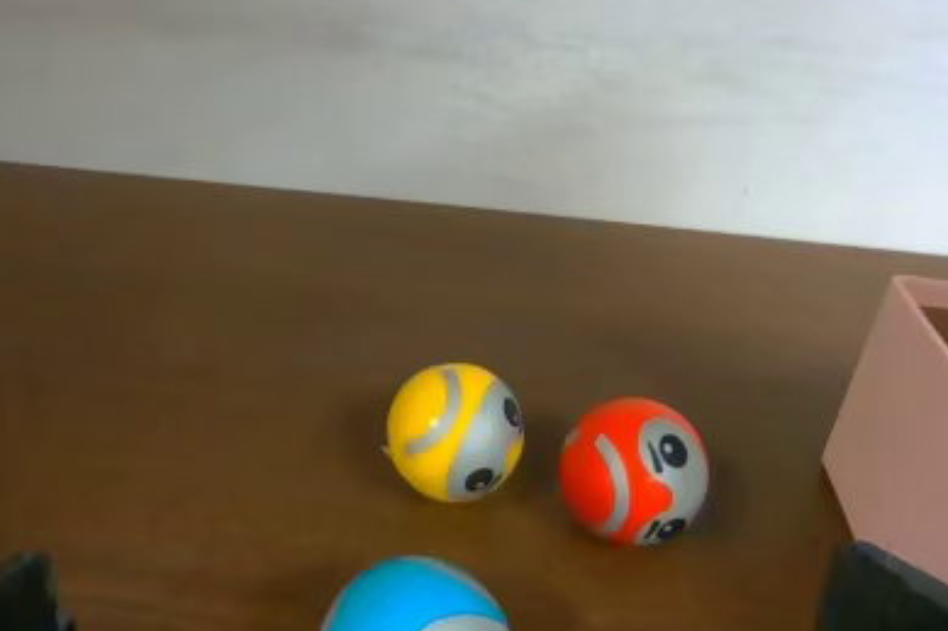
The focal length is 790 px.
> Along the camera axes (x right, y up, z backward), how far is the yellow ball from the camera in each direction? Give signed values in centimetres.
(0.2, -4.4, -32.1)
